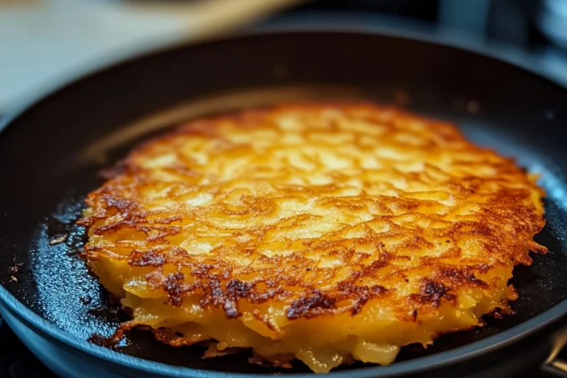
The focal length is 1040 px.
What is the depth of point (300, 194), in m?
0.412
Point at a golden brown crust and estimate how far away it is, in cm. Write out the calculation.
Location: (314, 217)
Edges: (83, 220), (541, 217)
Apparent size = √((541 - 83)² + (220 - 217)²) = 458 px
Real size ≈ 17.5 cm
Depth = focal length · real size / apparent size = 1040 · 17.5 / 458 = 39.7 cm
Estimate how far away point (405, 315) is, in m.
0.346
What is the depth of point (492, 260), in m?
0.373
